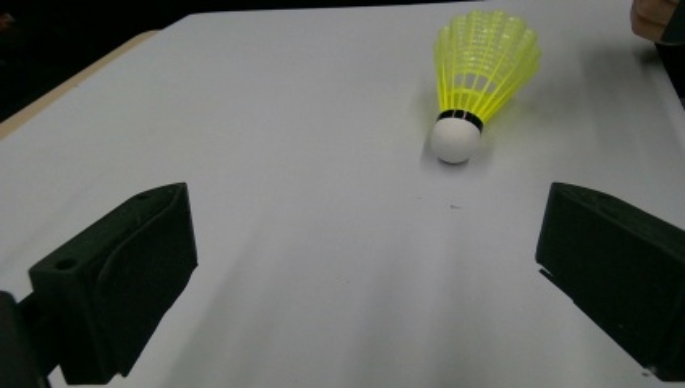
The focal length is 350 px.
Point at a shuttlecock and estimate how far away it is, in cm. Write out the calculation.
Pixel: (487, 50)
Endpoints: (434, 53), (502, 105)
Span in the image = sqrt((502 - 434)^2 + (105 - 53)^2) = 86 px
Actual span ≈ 5.3 cm
Distance from the camera = focal length * actual span / span in the image = 350 * 5.3 / 86 = 21.6 cm
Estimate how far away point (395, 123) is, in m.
0.24
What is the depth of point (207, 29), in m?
0.42
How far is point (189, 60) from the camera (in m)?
0.36
